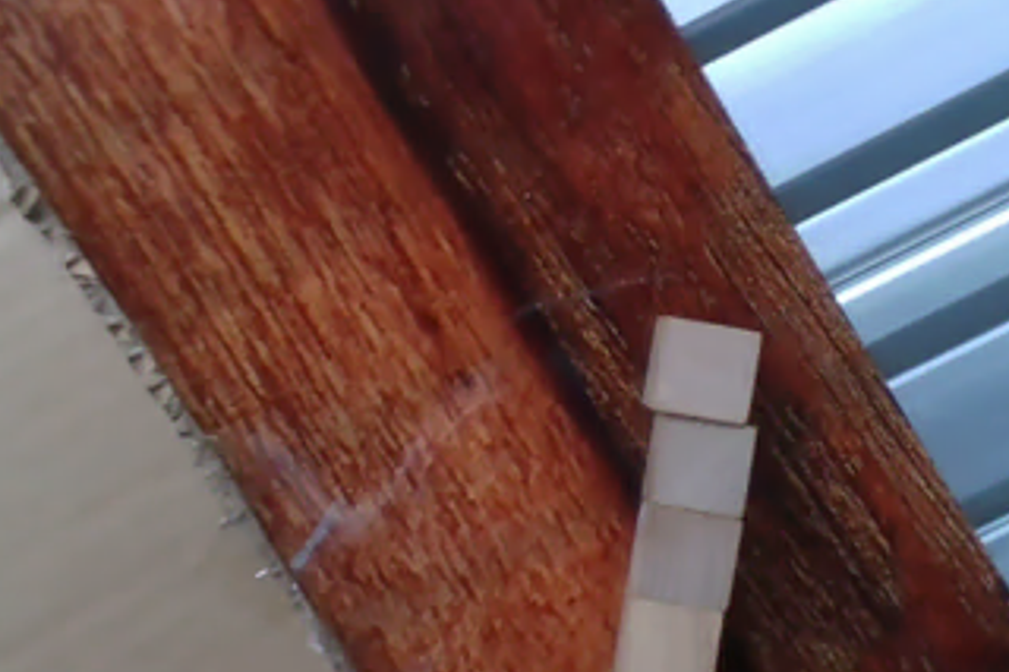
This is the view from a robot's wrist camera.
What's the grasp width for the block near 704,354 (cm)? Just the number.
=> 2.1
